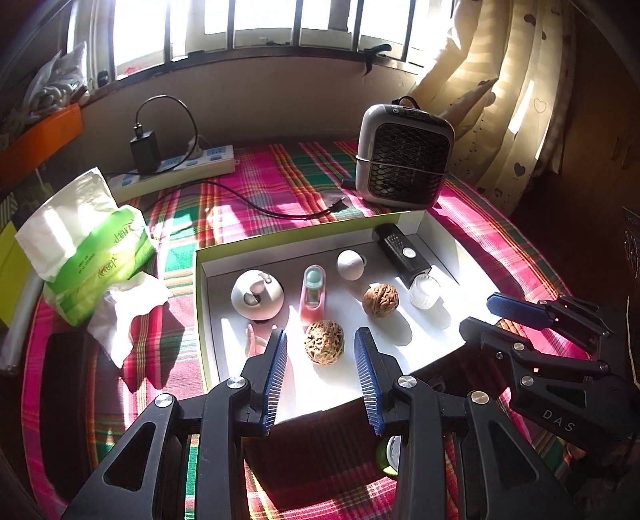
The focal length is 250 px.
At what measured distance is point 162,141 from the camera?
0.404 metres

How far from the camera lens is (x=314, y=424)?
0.141 m

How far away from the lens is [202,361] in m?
0.127

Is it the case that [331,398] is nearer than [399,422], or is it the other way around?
[399,422]

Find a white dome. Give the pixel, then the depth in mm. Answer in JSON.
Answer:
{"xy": [258, 294], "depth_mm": 182}

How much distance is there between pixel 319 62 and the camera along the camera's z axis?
1.291ft

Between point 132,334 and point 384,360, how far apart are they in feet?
0.673

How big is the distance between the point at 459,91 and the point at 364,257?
0.542 m

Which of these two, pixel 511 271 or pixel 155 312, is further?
pixel 511 271

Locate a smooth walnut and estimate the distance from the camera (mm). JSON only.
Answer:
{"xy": [380, 300], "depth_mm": 183}

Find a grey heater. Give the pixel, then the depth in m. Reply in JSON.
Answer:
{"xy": [404, 160], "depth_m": 0.258}

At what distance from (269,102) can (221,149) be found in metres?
0.178

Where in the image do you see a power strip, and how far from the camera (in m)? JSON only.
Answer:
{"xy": [180, 171], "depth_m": 0.320}

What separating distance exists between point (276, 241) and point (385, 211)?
0.525ft

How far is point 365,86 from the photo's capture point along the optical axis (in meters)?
0.458

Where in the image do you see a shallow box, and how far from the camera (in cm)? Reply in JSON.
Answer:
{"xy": [280, 240], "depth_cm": 21.3}

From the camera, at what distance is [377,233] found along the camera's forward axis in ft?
0.794

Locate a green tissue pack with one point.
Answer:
(92, 260)

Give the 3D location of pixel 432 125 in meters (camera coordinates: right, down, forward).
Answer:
(0.129, -0.169, 0.225)

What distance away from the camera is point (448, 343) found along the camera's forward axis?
18.4cm

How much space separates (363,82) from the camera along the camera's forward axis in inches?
17.66

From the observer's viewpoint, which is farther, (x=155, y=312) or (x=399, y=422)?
(x=155, y=312)

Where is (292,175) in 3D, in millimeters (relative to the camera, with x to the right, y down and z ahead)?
(-43, -150, 361)
